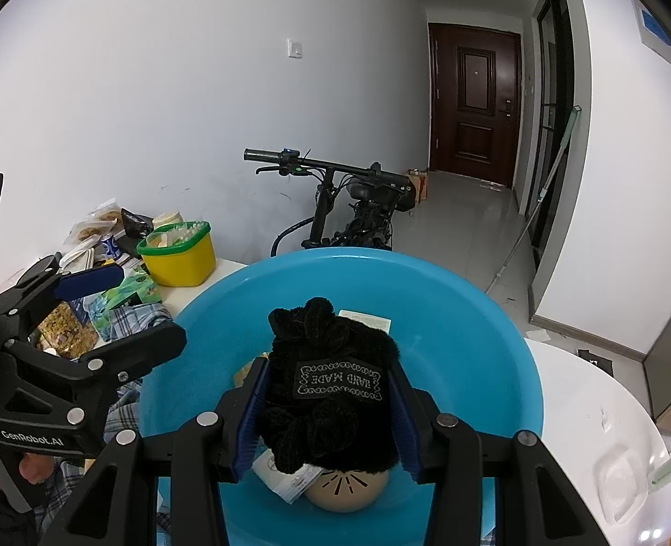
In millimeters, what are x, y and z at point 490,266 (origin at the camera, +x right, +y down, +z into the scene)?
(1110, -64, 1825)

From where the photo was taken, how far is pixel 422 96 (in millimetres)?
2760

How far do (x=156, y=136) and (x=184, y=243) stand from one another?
1.527ft

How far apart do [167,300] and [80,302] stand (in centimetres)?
16.9

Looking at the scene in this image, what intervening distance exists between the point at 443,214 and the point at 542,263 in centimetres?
129.9

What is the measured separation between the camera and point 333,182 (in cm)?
81.4

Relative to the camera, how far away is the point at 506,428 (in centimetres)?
16.7

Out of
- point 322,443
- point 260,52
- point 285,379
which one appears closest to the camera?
point 322,443

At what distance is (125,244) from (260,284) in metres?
0.42

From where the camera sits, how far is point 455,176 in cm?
353.5

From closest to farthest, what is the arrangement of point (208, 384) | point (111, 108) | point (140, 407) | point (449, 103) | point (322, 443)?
1. point (322, 443)
2. point (140, 407)
3. point (208, 384)
4. point (111, 108)
5. point (449, 103)

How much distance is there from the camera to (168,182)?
0.70 meters

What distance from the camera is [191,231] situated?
1.446 feet

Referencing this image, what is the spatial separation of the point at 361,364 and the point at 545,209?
8.180 feet

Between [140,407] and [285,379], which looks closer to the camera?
[285,379]

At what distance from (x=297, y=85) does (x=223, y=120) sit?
0.45m

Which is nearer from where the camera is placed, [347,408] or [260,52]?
[347,408]

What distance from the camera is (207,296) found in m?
0.29

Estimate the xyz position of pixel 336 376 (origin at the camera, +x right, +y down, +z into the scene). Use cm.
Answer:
(0.0, 3.6, 9.6)

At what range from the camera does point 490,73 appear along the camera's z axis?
250.4 cm

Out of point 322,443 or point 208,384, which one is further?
point 208,384

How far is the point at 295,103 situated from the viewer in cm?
109.1

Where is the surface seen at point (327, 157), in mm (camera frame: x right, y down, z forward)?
(-38, -611, 1431)
